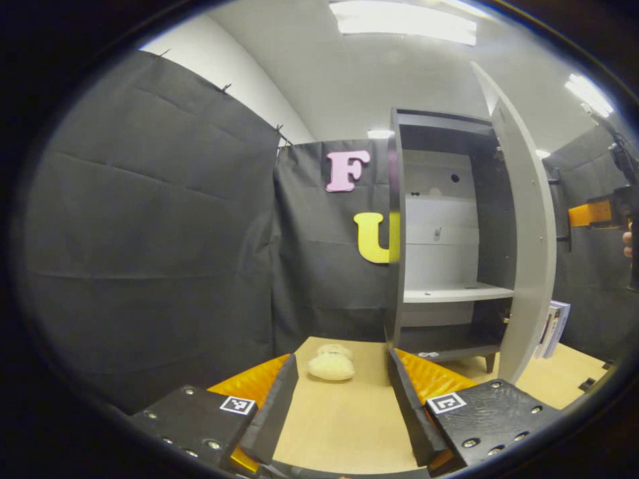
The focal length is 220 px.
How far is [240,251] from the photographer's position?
3.422ft

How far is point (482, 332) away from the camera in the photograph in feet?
1.731

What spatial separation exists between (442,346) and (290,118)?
126.66 inches

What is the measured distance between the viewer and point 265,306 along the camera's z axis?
1149mm

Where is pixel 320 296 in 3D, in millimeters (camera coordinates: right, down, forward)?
(4, 348, 1123)

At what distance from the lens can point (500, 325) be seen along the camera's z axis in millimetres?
430

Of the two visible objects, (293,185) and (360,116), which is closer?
(293,185)

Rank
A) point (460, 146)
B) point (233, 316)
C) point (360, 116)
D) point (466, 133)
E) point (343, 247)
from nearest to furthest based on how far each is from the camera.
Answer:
point (466, 133) → point (460, 146) → point (233, 316) → point (343, 247) → point (360, 116)

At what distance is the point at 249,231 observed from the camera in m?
1.137

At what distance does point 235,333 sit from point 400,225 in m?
0.920

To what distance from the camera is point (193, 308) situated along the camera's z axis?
715 mm

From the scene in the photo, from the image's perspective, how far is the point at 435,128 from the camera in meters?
0.546

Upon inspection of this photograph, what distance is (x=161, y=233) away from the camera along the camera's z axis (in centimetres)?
61.6

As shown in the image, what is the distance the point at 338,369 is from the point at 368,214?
92.4cm

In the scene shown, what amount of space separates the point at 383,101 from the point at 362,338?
10.114 feet

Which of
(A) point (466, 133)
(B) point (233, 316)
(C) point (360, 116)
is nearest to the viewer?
(A) point (466, 133)

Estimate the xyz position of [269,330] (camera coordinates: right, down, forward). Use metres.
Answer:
(-0.305, 0.603, 1.134)

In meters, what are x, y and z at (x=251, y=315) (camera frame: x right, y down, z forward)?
(-0.369, 0.458, 1.041)

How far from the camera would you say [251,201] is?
116.5 centimetres

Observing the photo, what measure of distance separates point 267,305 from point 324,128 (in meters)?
3.357

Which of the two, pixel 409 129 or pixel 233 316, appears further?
pixel 233 316

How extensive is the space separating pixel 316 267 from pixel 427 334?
0.704m

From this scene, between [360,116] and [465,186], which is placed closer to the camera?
[465,186]
